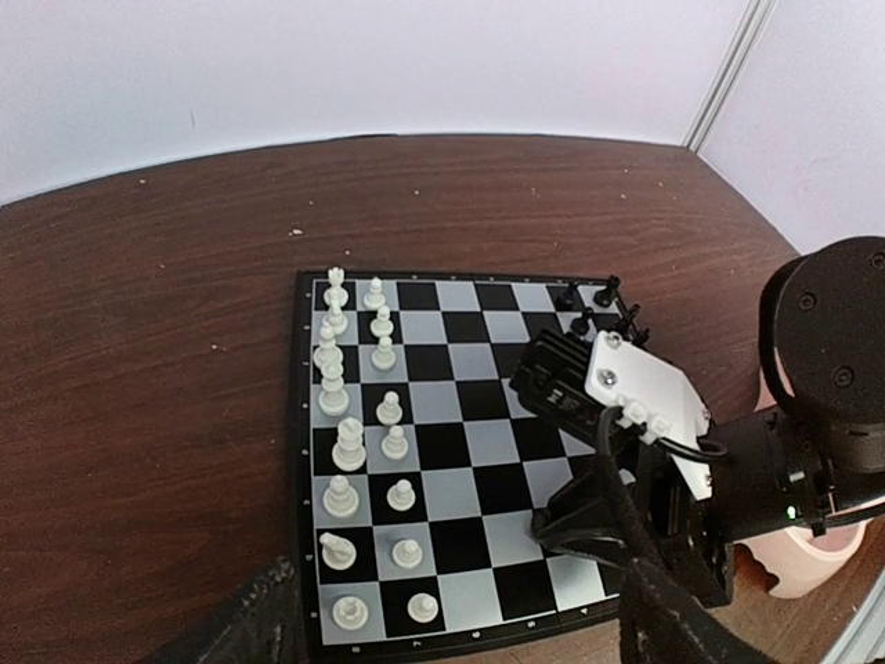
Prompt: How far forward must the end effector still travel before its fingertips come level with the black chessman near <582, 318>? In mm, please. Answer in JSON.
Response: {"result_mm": 281}

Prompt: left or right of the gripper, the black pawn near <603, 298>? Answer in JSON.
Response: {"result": "right"}

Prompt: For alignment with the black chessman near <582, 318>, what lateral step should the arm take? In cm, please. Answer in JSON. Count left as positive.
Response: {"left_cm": -9.8}

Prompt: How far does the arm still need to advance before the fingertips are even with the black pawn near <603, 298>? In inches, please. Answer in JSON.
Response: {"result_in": 12.3}

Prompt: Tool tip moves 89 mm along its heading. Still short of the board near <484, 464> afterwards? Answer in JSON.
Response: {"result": true}

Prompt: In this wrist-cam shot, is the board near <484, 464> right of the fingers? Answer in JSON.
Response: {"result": true}

